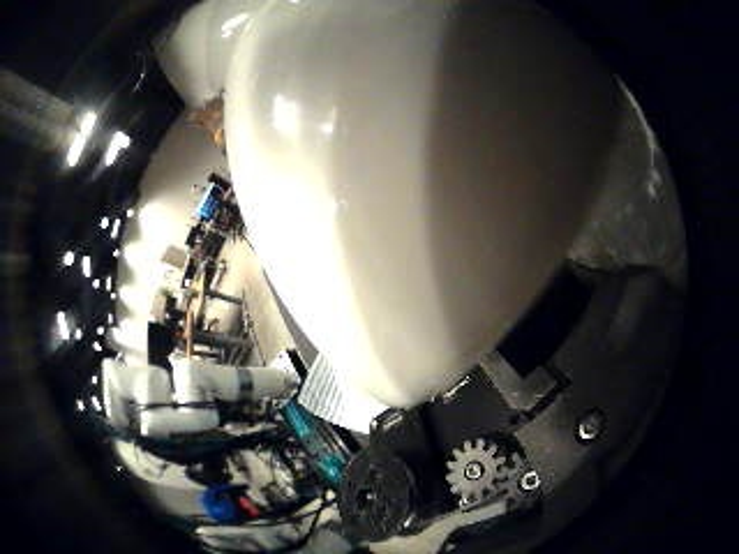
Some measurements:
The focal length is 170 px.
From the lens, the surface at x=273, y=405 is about 17.9 in away.
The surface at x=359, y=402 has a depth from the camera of 10.3 in.
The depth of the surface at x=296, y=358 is 20.1 in.
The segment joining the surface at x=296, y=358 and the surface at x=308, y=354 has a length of 7.4 in.
